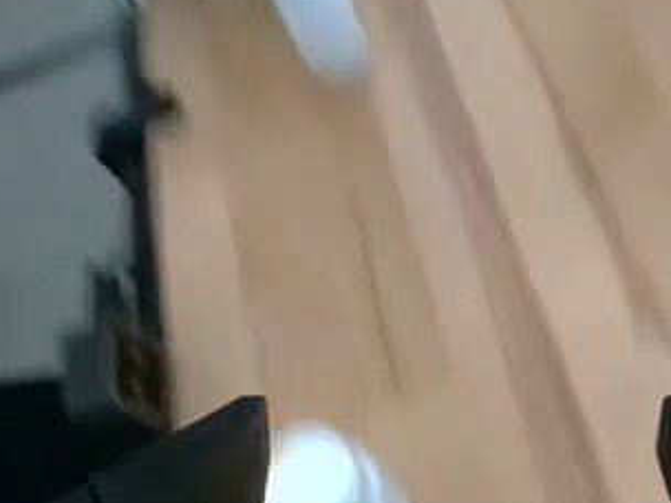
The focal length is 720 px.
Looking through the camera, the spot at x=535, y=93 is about 14.8 in away.
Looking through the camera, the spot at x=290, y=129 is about 16.5 in away.
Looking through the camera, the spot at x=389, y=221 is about 14.4 in away.
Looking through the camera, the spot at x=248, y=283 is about 14.8 in away.
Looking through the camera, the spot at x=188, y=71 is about 18.6 in away.
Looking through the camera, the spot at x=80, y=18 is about 21.6 in away.
